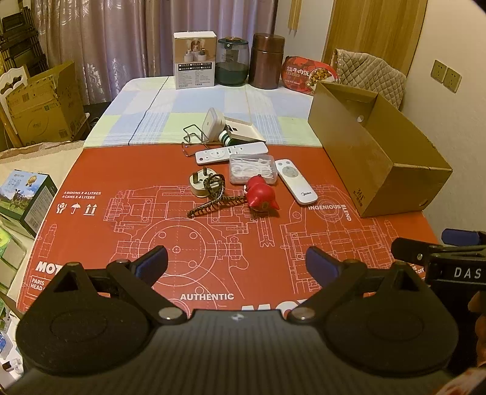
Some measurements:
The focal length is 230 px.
Prompt: If someone looks at this photo as it is, which side, right or left, should they search for the cardboard box at (390, 169)?
Options: right | left
Response: right

Prompt: If someone blew on the cardboard box at (390, 169) from the side facing the middle of the photo, which way would it drift in the image, left or right?
Options: left | right
Response: right

Prompt: An instruction says 'move ___ from the long white remote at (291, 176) to reach the white plug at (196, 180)' in the camera's view. Which word would make it wrong, right or left?
Options: left | right
Response: right

Prompt: Would someone be mistaken to describe the cardboard box at (390, 169) as smaller than the red figurine?
Options: no | yes
Response: yes

Prompt: If you average the pixel positions of the long white remote and the white plug, is the result to the left or right of the white plug?
Options: left | right
Response: right

